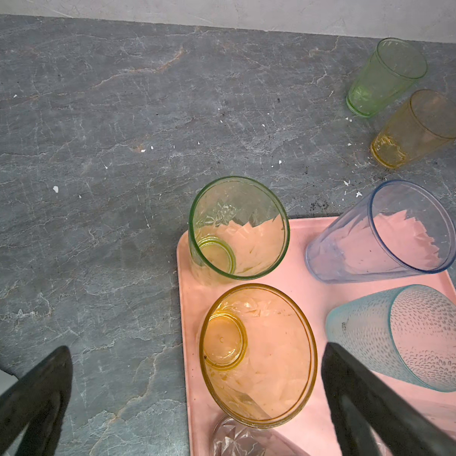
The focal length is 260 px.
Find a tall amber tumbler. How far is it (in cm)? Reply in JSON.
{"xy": [418, 138], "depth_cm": 36.1}
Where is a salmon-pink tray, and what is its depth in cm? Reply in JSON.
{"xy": [309, 429], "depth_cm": 28.4}
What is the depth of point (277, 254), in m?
0.21
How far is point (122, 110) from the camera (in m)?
0.41
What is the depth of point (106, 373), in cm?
28.0
